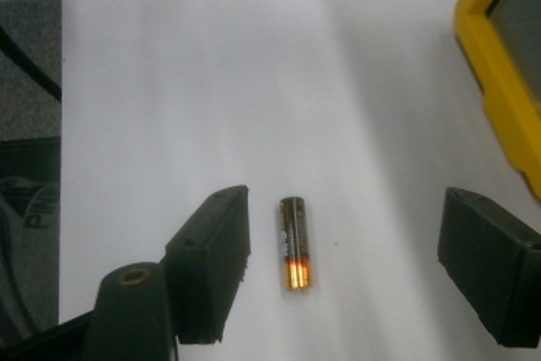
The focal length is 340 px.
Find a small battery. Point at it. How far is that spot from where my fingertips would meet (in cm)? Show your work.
Where the fingertips would meet: at (340, 205), depth ≈ 11.2 cm
Small battery: at (295, 242), depth ≈ 17.7 cm
Forward = object depth - fingertip depth = 17.7 - 11.2 = 6.5 cm
Right of the fingertips ≈ -1.9 cm
Down from the fingertips ≈ 2.3 cm
Straight-line distance = √(forward² + right² + down²) = √(6.5² + (-1.9)² + 2.3²) = 7.2 cm
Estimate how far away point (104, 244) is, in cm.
17.6
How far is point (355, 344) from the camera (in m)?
0.173
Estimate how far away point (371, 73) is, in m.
0.237
